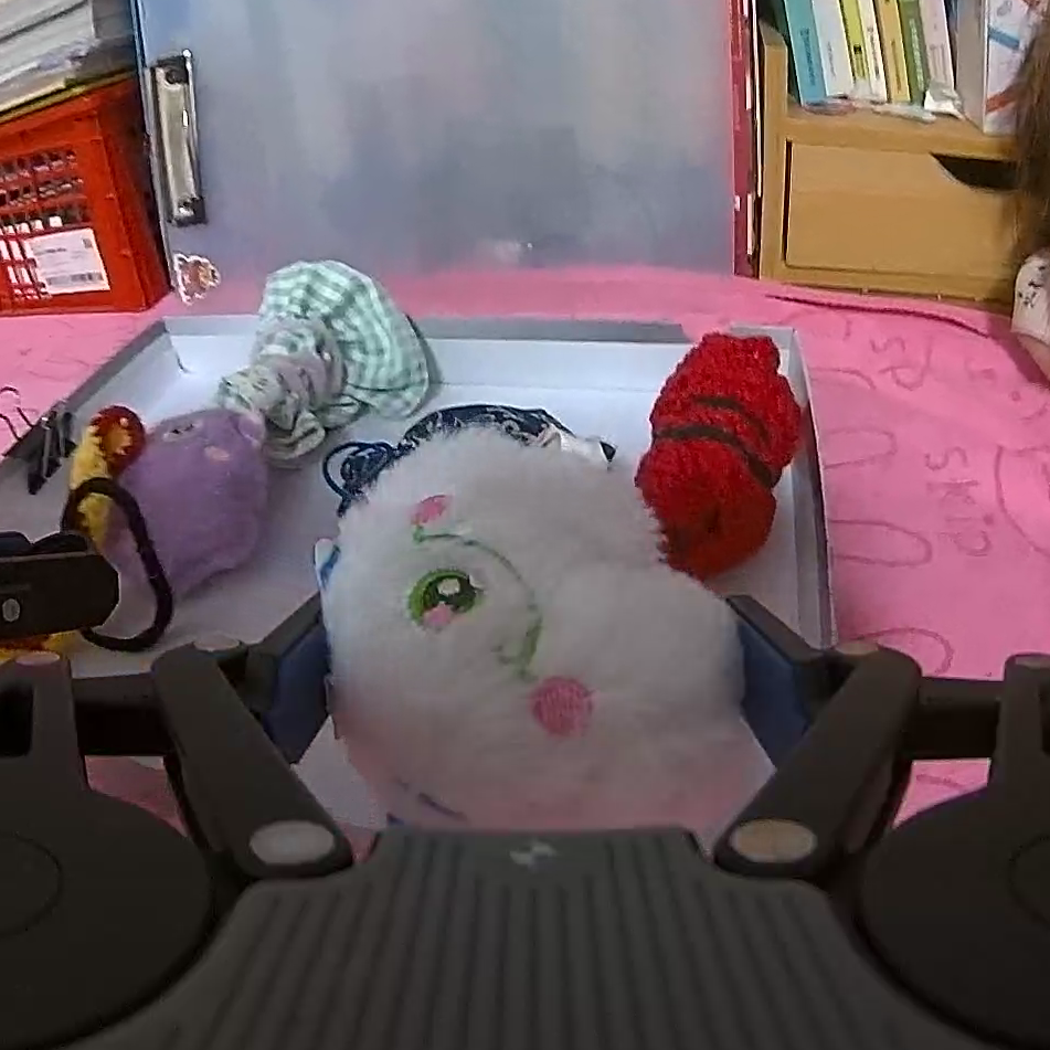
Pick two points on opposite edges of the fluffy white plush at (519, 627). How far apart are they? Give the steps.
Real span ~ 6.0 cm
Opposite edges: (326, 638), (734, 616)
Span in the image = sqrt((734 - 326)**2 + (638 - 616)**2) = 409 px
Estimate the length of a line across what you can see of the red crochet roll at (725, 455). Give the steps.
Real span ~ 4.4 cm
Opposite edges: (651, 430), (782, 475)
Span in the image = sqrt((782 - 651)**2 + (475 - 430)**2) = 139 px
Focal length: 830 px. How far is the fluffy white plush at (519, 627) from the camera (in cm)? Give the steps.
Depth = focal length * real span / span in the image = 830 * 6.0 / 409 = 12.2 cm
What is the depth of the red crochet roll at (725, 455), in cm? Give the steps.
Depth = focal length * real span / span in the image = 830 * 4.4 / 139 = 26.3 cm
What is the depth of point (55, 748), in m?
0.064
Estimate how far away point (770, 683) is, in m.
0.105
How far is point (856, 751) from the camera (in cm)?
6.9
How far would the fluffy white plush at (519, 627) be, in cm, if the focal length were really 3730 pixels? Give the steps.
Depth = focal length * real span / span in the image = 3730 * 6.0 / 409 = 54.7 cm
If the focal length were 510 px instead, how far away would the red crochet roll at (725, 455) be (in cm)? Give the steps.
Depth = focal length * real span / span in the image = 510 * 4.4 / 139 = 16.1 cm
